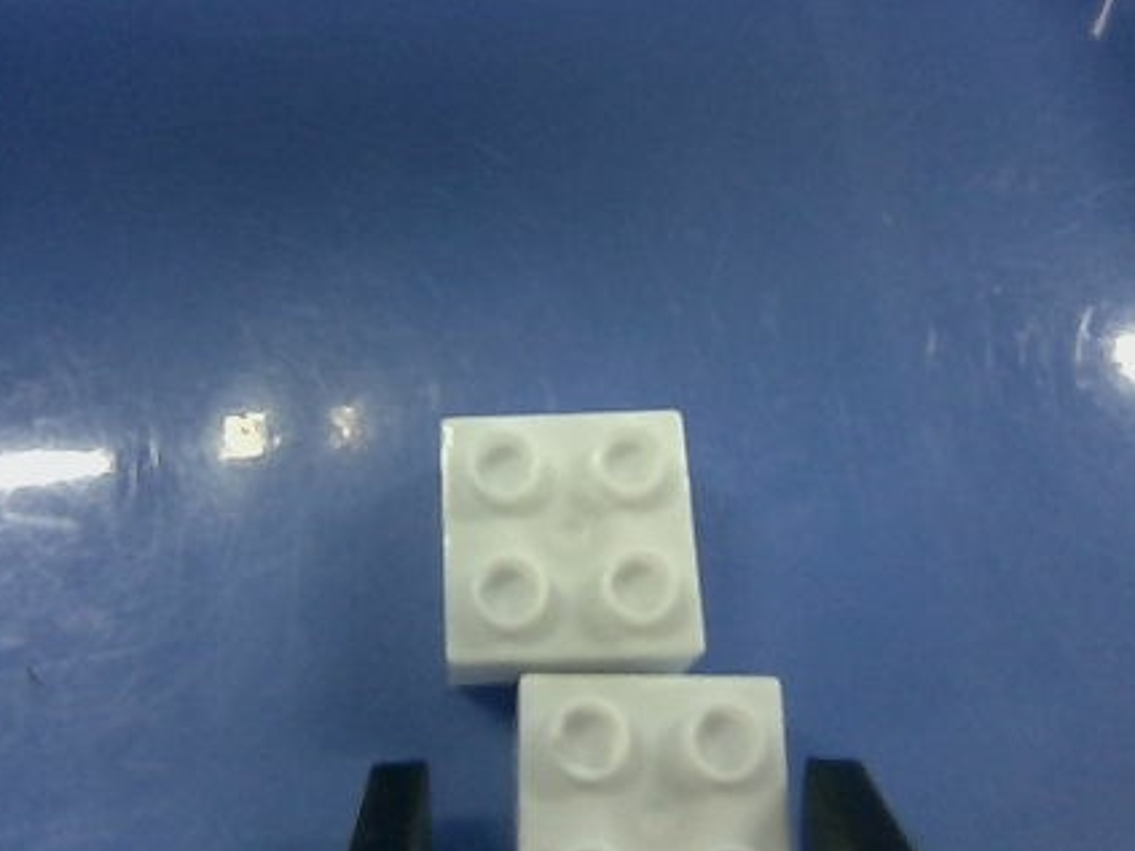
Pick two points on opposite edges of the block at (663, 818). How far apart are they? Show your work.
True size ~ 3.1 cm
Endpoints: (519, 818), (787, 818)
Size in pixels = 787 - 519 = 268 px
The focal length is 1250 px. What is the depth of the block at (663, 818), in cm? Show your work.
Distance from the camera = focal length * true size / size in pixels = 1250 * 3.1 / 268 = 14.5 cm
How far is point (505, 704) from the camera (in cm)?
16.8
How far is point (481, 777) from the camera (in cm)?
16.4
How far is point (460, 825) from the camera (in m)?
0.162
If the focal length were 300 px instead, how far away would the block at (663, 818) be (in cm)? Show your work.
Distance from the camera = focal length * true size / size in pixels = 300 * 3.1 / 268 = 3.5 cm
